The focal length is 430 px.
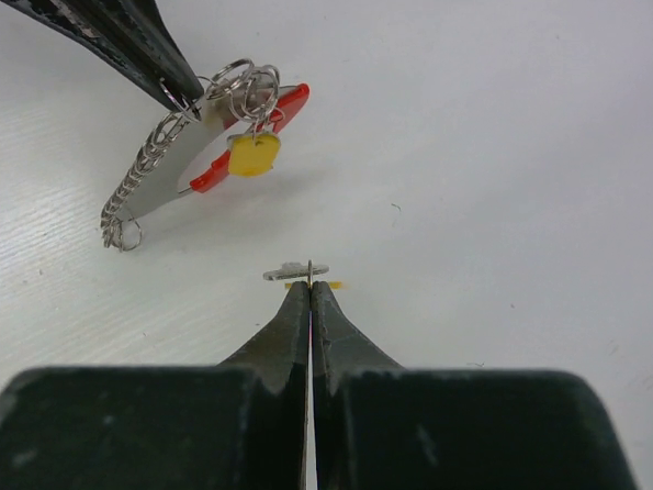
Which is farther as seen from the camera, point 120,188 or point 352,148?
point 352,148

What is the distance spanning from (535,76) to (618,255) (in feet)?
0.585

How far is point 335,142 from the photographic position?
324 millimetres

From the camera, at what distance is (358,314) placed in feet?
1.016

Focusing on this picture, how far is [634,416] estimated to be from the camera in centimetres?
36.7

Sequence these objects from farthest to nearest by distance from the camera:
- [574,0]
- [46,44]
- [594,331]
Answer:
[574,0] → [594,331] → [46,44]

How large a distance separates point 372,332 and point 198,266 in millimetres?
131

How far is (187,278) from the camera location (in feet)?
0.916

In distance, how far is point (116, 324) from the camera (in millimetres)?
263

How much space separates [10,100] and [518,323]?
0.396 metres

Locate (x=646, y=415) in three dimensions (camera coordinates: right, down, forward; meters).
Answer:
(0.274, 0.146, 0.371)

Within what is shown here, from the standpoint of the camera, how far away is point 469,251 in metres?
0.344

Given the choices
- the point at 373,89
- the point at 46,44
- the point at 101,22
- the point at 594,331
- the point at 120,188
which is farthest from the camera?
the point at 594,331

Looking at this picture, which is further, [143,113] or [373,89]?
[373,89]

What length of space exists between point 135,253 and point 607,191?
40.4cm

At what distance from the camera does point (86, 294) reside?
0.261 meters

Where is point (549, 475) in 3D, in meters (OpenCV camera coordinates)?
(0.015, 0.016, 0.030)

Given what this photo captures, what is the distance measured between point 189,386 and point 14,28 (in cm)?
33.9

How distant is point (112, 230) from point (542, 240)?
33.5cm

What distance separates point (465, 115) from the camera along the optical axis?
361 millimetres

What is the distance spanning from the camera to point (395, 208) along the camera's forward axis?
0.330m

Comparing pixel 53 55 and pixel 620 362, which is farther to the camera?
pixel 620 362

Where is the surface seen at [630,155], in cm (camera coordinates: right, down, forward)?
(29.0, -8.5, 41.0)
